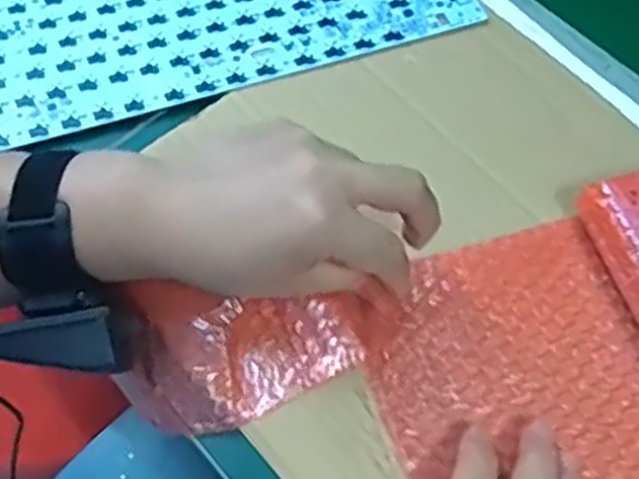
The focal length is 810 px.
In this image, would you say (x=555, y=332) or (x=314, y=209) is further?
(x=555, y=332)

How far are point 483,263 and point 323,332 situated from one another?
3.74 inches

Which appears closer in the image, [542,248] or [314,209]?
[314,209]

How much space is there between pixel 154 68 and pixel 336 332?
0.652 ft

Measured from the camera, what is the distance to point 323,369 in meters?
0.399

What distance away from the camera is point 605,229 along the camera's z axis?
423 millimetres

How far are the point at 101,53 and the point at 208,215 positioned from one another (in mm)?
189

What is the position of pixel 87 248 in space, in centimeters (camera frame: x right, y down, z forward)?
(-10.5, 0.4, 35.6)

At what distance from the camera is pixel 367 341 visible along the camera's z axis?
40.2 cm

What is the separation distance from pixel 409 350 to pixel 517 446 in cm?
6.5

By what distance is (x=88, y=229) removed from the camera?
13.96 inches

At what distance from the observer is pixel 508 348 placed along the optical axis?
0.413 meters

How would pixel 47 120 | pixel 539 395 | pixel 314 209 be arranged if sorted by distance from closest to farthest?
1. pixel 314 209
2. pixel 539 395
3. pixel 47 120

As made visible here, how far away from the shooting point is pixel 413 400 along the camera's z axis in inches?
15.65

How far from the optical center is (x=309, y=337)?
400 mm

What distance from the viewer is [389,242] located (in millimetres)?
364

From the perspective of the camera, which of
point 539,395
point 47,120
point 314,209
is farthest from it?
point 47,120

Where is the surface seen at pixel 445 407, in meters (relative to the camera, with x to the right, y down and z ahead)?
(0.059, 0.081, 0.401)

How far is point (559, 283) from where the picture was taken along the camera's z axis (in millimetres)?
432

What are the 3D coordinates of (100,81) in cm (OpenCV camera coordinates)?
(-13.2, -9.5, 47.3)

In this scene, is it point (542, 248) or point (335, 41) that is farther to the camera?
point (335, 41)

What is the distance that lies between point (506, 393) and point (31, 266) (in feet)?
0.762

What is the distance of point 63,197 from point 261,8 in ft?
0.695
